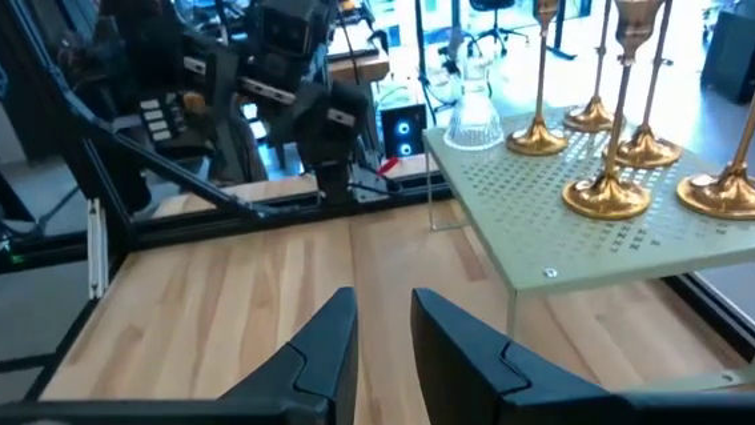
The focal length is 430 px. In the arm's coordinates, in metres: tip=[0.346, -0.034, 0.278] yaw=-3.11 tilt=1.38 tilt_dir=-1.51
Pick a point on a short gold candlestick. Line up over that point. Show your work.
Short gold candlestick: at (645, 152)
Spot straight below the gripper: below the image
Offset right in the image ≈ 0.249 m
Offset up in the image ≈ 0.304 m
Image right, in the arm's axes = (cos(yaw), sin(yaw)) = (cos(-3.11), sin(-3.11)) = (-1.000, -0.032)
Image up, in the arm's axes = (-sin(yaw), cos(yaw)) = (0.032, -1.000)
Move = offset right · image right + offset up · image up = 0.249 · (-1.000, -0.032) + 0.304 · (0.032, -1.000) = (-0.239, -0.312) m
Goal = tip + move = (0.346, -0.034) + (-0.239, -0.312) = (0.107, -0.346) m
Distance to move = √((-0.239)² + (-0.312)²) = 0.393 m
Lined up before the move (within 0.02 m)? 0.393 ≥ 0.02, so no
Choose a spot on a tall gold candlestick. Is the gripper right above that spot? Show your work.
Tall gold candlestick: at (535, 141)
Spot straight below the gripper: below the image
Offset right in the image ≈ 0.172 m
Offset up in the image ≈ 0.372 m
Image right, in the arm's axes = (cos(yaw), sin(yaw)) = (cos(-3.11), sin(-3.11)) = (-1.000, -0.032)
Image up, in the arm's axes = (-sin(yaw), cos(yaw)) = (0.032, -1.000)
Move = offset right · image right + offset up · image up = 0.172 · (-1.000, -0.032) + 0.372 · (0.032, -1.000) = (-0.160, -0.378) m
Goal = tip + move = (0.346, -0.034) + (-0.160, -0.378) = (0.186, -0.412) m
Distance to move = √((-0.160)² + (-0.378)²) = 0.410 m
Lined up (within 0.02 m)? 0.410 ≥ 0.02, so no
